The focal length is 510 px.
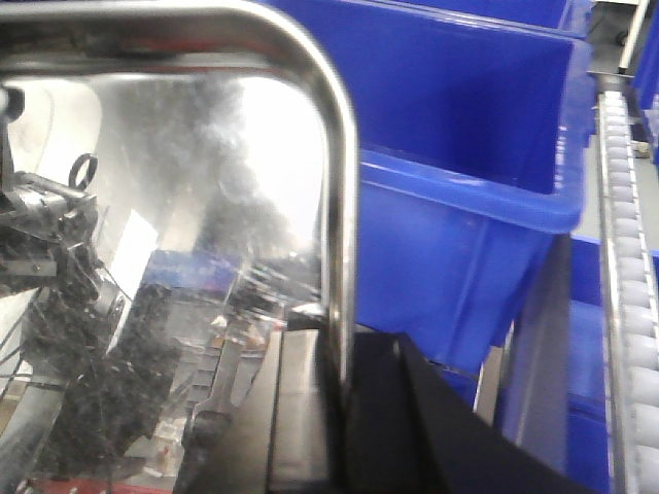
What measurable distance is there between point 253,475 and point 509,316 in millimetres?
331

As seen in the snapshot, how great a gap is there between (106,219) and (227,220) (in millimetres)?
50

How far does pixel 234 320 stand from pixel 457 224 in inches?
7.86

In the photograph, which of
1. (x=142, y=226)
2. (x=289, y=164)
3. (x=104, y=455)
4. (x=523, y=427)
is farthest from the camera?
(x=523, y=427)

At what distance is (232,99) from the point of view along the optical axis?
152mm

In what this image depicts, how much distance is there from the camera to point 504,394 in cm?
37.2

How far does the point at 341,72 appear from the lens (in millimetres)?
652

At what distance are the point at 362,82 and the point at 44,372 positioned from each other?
1.750ft

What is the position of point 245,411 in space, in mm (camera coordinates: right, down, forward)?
(-15, 33, 93)

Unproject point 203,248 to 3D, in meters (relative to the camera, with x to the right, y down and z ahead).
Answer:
(-0.039, 0.006, 0.155)

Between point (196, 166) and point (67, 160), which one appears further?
point (67, 160)

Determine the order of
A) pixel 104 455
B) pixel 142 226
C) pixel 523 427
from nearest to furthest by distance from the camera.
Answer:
1. pixel 142 226
2. pixel 104 455
3. pixel 523 427

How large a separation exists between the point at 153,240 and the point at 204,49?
6.2 cm

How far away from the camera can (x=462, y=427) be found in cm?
7.9

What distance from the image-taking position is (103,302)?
0.574ft

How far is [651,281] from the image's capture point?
1.572ft

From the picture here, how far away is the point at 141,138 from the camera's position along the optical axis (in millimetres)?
166

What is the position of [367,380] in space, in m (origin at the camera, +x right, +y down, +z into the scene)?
(0.007, 0.030, 0.102)

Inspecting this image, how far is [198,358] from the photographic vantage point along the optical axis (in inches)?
7.07

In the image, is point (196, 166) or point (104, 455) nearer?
point (196, 166)

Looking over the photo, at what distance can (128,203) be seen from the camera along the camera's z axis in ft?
0.554

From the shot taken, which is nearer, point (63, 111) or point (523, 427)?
point (63, 111)

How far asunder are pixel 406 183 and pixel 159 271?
6.67 inches
